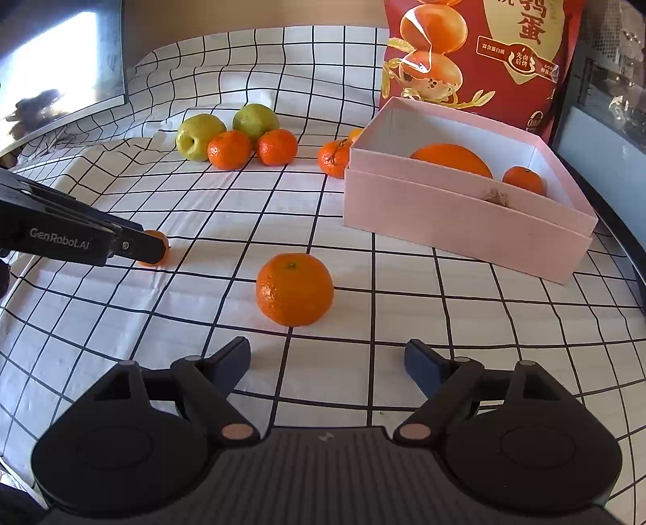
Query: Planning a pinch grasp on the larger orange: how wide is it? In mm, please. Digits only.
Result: 43
